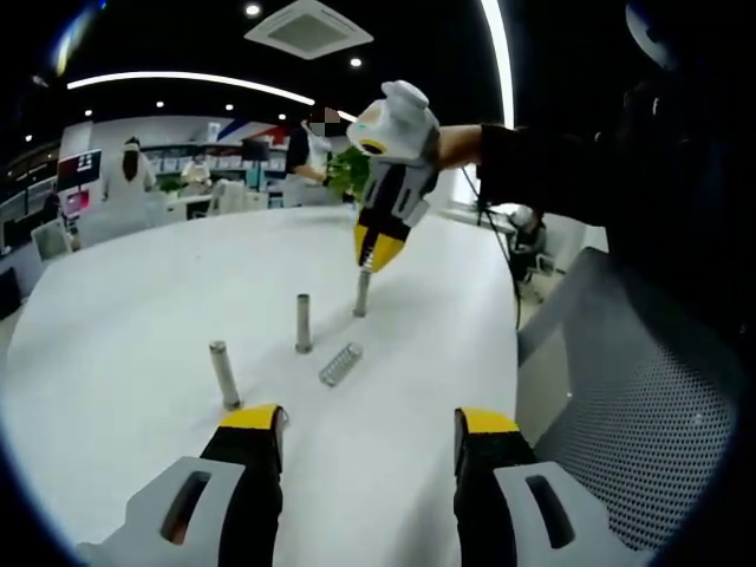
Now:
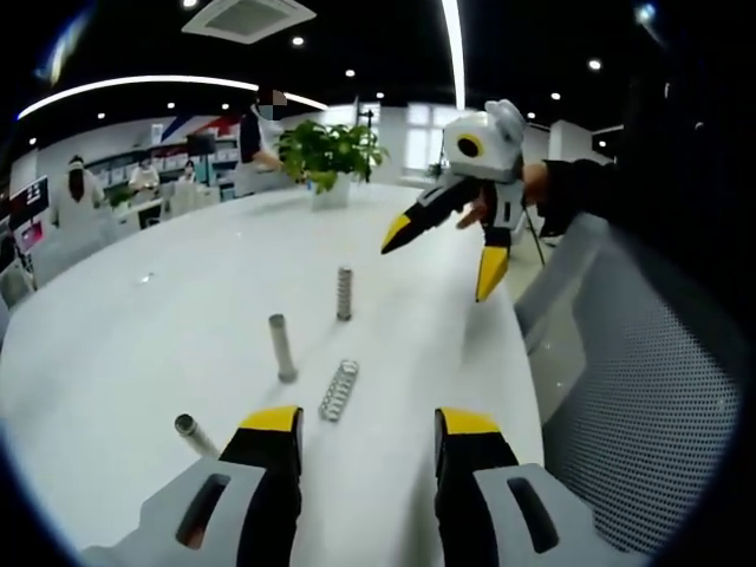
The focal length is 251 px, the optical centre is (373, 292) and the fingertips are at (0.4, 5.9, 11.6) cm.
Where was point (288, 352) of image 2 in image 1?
[308, 328]
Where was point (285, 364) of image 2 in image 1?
[303, 338]
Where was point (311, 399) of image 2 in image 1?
[317, 366]
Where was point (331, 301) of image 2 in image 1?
[350, 300]
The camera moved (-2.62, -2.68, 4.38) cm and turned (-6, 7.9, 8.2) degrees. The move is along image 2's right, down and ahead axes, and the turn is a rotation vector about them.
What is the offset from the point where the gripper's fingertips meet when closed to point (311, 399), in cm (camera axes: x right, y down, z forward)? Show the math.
Same point in image 1: (317, 366)
Lens distortion: too large to triangulate
Estimated depth: about 17.0 cm
Right of the camera: about -4.6 cm
Down from the camera: about 7.9 cm
Offset = (right, down, depth) - fingertips = (-4.6, 7.9, 17.0) - (0.4, 5.9, 11.6) = (-5.0, 2.0, 5.4) cm
Between the fingers? no
